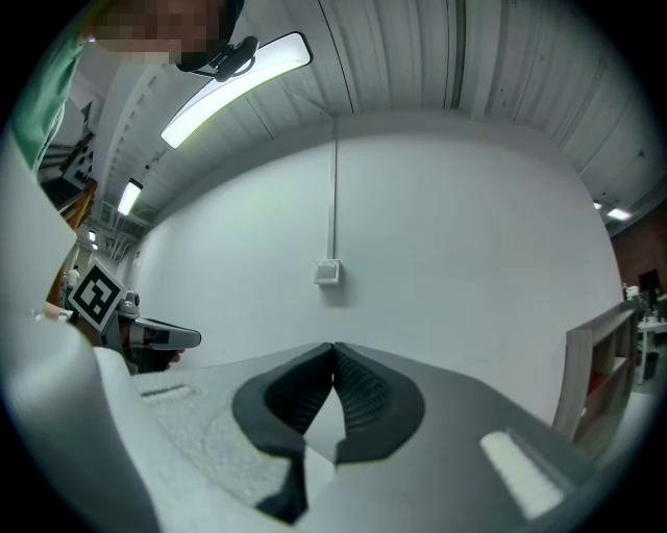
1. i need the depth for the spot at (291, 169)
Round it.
Its depth is about 86 centimeters.
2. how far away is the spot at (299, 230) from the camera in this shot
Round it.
It's roughly 68 centimeters from the lens.
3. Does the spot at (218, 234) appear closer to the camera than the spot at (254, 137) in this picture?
Yes.
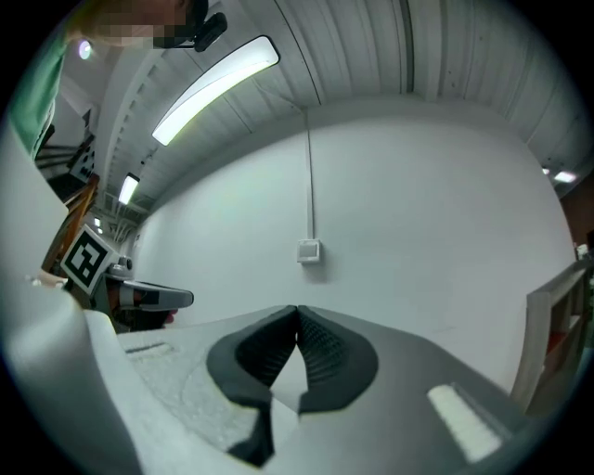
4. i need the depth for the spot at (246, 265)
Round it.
Its depth is about 66 centimeters.
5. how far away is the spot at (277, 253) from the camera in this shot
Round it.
It's roughly 61 centimeters from the lens.
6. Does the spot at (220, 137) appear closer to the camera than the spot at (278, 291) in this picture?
No.
